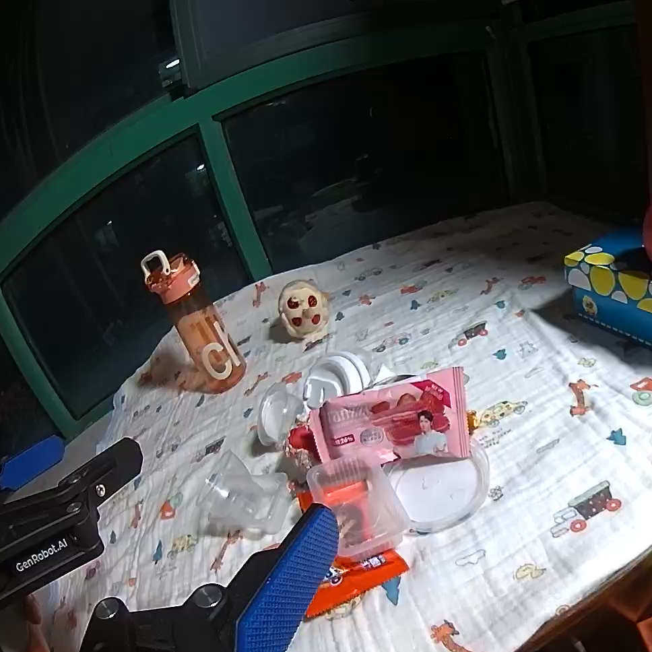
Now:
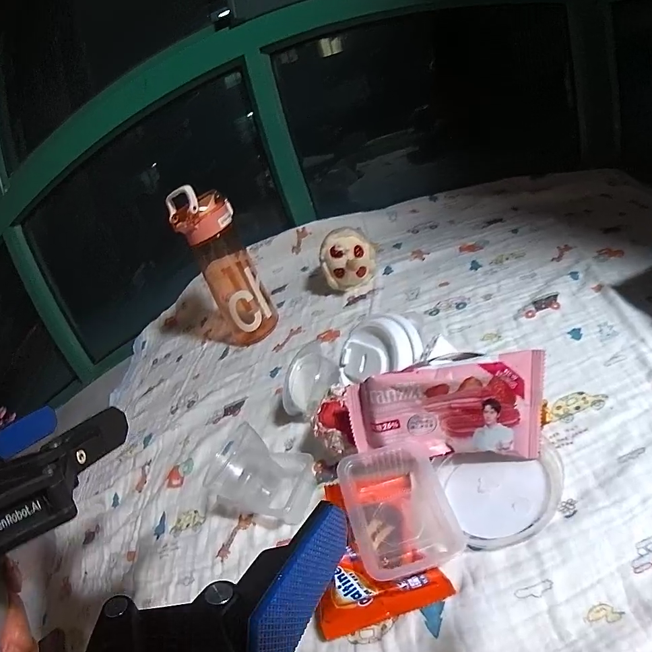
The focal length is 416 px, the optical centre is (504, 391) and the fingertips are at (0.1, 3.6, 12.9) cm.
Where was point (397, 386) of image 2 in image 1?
[348, 406]
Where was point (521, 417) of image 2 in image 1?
[450, 423]
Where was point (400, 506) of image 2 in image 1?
[360, 505]
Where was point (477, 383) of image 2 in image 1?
[411, 398]
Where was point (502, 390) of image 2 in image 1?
[431, 402]
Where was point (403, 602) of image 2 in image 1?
[367, 580]
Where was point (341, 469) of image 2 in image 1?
[310, 477]
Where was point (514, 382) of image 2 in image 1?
[441, 394]
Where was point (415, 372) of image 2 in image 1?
[362, 394]
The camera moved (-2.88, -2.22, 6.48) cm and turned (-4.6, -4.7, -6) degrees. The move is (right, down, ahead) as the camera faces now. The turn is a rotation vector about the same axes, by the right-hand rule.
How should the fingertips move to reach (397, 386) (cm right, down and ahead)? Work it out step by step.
Match in image 1: (348, 406)
Lens distortion: small
Without the rotation = (348, 406) rotated by (4.6, 4.7, 6) degrees = (387, 358)
Disparity in y = 358 - 386 = -28 px
Pixels from centre = 358 - 391 = -33 px
Depth = (focal length × move down - pixels from centre × move ahead) / disparity = (416 × (-2.22) - (-33) × 6.48) / (-28) = (-923.52 - (-213.84)) / (-28) = -709.68 / (-28) = 25.3 cm
Right of the camera ≈ -6.7 cm
Down from the camera ≈ -0.3 cm
Offset = (right, down, depth) - fingertips = (-6.7, -0.3, 25.3) - (0.1, 3.6, 12.9) = (-6.8, -3.9, 12.4) cm
Would closing now pinch that exact spot? no
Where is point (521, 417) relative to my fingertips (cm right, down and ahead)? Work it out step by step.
Match in image 1: (450, 423)
Lens distortion: small
Without the rotation = (450, 423) rotated by (4.6, 4.7, 6) degrees = (483, 385)
Disparity in x = 483 - 521 = -38 px
Pixels from centre = 483 - 504 = -21 px
Depth = (focal length × move right - pixels from centre × move ahead) / disparity = (416 × (-2.88) - (-21) × 6.48) / (-38) = (-1198.08 - (-136.08)) / (-38) = -1062 / (-38) = 27.9 cm
Right of the camera = (x - centre x) × depth / focal length = (521 - 504) × 27.9 / 416 = 1.1 cm
Down from the camera = (y - centre y) × depth / focal length = (417 - 391) × 27.9 / 416 = 1.7 cm
Offset = (right, down, depth) - fingertips = (1.1, 1.7, 27.9) - (0.1, 3.6, 12.9) = (1.0, -1.9, 15.0) cm
Would closing now pinch that exact spot? no
